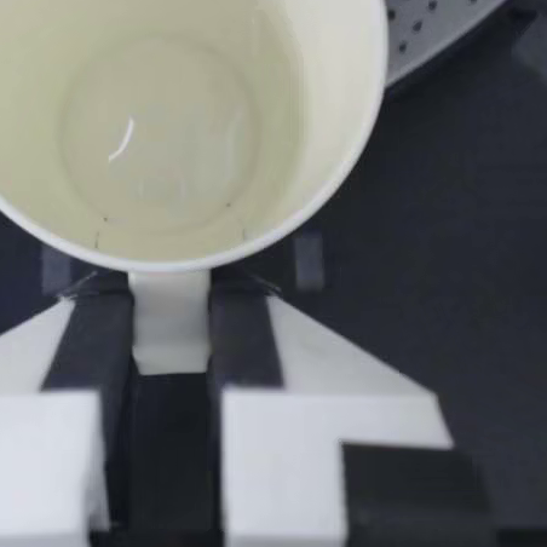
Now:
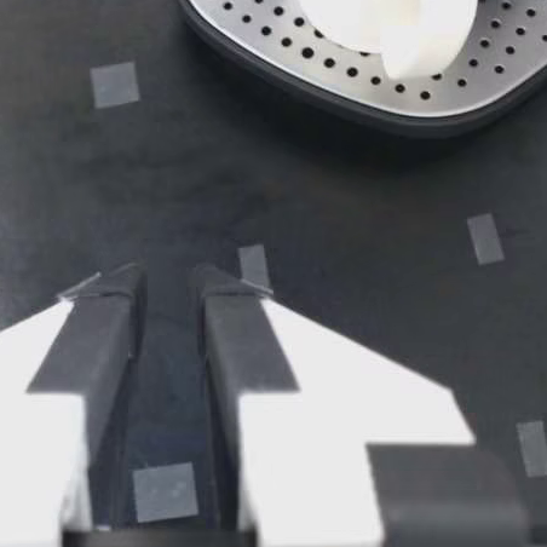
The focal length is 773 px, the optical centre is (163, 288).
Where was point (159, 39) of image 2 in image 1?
out of view
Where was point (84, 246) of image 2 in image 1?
out of view
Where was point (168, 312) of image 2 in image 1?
out of view
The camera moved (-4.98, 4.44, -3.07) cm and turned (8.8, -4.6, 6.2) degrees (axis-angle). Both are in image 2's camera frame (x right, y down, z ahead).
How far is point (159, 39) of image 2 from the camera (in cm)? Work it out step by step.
Same point in image 1: out of view, so can't triangulate
Depth by eye ≈ 33.2 cm
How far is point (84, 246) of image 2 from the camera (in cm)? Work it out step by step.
Same point in image 1: out of view, so can't triangulate
Depth by eye ≈ 31.2 cm
